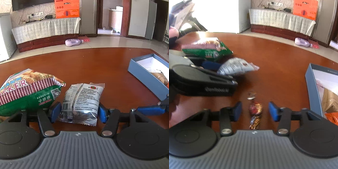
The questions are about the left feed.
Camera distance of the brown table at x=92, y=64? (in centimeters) Approximately 29.4 cm
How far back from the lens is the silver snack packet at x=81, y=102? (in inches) Approximately 5.3 in
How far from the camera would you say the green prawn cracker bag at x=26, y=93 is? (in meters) Approximately 0.103 m
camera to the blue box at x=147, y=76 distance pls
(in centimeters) Approximately 21.2 cm
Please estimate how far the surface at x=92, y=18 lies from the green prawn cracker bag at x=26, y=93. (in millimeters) Approximately 2294 mm
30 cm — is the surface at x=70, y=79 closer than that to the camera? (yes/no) Yes
